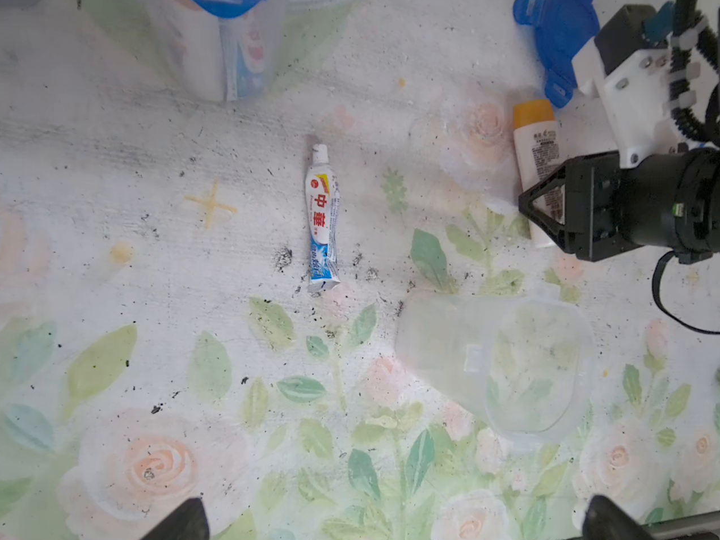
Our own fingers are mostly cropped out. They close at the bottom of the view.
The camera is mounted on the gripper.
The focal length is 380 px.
how far r the fingers from the blue lid at (561, 16)
A) 10.4 centimetres
B) 44.1 centimetres
C) 21.4 centimetres
Answer:
B
For the fingers to point straight at the yellow-orange cap, how much horizontal and vertical travel is needed?
A) right: 11.9 centimetres, down: 7.9 centimetres
B) left: 11.9 centimetres, up: 7.9 centimetres
C) right: 11.9 centimetres, up: 7.9 centimetres
D) left: 11.9 centimetres, down: 7.9 centimetres
Answer:
C
In the direction the fingers point, how far is the yellow-orange cap ahead of the jaws?
A) 58.4 centimetres
B) 109.6 centimetres
C) 16.6 centimetres
D) 31.2 centimetres
Answer:
D
